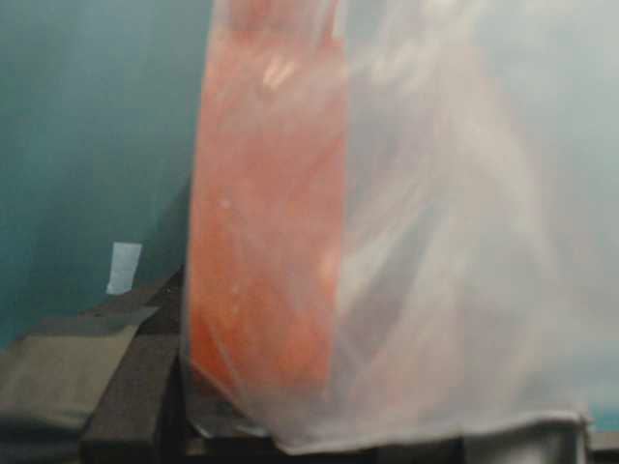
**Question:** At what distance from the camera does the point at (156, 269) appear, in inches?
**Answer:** 6.5 inches

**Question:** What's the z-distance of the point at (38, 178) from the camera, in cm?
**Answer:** 17.4 centimetres

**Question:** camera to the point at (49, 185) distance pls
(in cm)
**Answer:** 17.3 centimetres

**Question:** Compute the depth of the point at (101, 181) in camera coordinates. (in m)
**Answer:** 0.174 metres

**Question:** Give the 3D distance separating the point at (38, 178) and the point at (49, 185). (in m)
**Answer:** 0.004 metres

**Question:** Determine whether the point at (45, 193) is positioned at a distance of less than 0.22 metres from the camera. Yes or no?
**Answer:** yes

